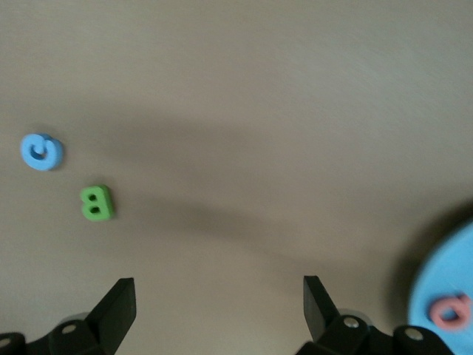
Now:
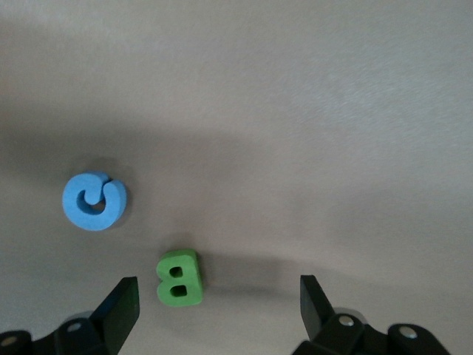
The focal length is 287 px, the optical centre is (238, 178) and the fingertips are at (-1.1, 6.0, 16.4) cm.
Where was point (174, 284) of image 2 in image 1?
[92, 205]
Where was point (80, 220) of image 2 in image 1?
[31, 163]
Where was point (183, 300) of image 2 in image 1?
[98, 216]
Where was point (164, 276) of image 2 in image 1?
[85, 199]
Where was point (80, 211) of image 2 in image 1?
[31, 156]
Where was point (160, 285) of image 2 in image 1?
[83, 205]
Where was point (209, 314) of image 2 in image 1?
[118, 229]
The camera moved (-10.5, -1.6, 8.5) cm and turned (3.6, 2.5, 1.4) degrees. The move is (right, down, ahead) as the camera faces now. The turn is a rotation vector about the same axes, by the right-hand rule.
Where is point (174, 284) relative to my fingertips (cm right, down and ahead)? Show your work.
Match in image 1: (92, 205)
Lens distortion: small
With the camera's turn undone = (92, 205) rotated by (-3.6, -2.5, -1.4) degrees = (75, 228)
Disparity in x = 75 - 174 = -99 px
Pixels from centre = 75 - 238 = -163 px
Depth = (focal length * move right - pixels from centre * move ahead) / disparity = (287 * (-10.5) - (-163) * 8.5) / (-99) = (-3013.5 - (-1385.5)) / (-99) = -1628 / (-99) = 16.4 cm
Right of the camera = (x - centre x) * depth / focal length = (174 - 238) * 16.4 / 287 = -3.7 cm
Down from the camera = (y - centre y) * depth / focal length = (284 - 178) * 16.4 / 287 = 6.1 cm
Offset = (right, down, depth) - fingertips = (-3.7, 6.1, 16.4) - (-1.1, 6.0, 16.4) = (-2.6, 0.1, 0.0) cm
Between the fingers? maybe
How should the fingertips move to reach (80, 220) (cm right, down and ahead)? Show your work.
Match in image 1: (31, 163)
Lens distortion: small
With the camera's turn undone = (31, 163) rotated by (-3.6, -2.5, -1.4) degrees = (11, 186)
Disparity in x = 11 - 80 = -69 px
Pixels from centre = 11 - 238 = -227 px
Depth = (focal length * move right - pixels from centre * move ahead) / disparity = (287 * (-10.5) - (-227) * 8.5) / (-69) = (-3013.5 - (-1929.5)) / (-69) = -1084 / (-69) = 15.7 cm
Right of the camera = (x - centre x) * depth / focal length = (80 - 238) * 15.7 / 287 = -8.6 cm
Down from the camera = (y - centre y) * depth / focal length = (220 - 178) * 15.7 / 287 = 2.3 cm
Offset = (right, down, depth) - fingertips = (-8.6, 2.3, 15.7) - (-1.1, 6.0, 16.4) = (-7.5, -3.7, -0.7) cm
Between the fingers? no
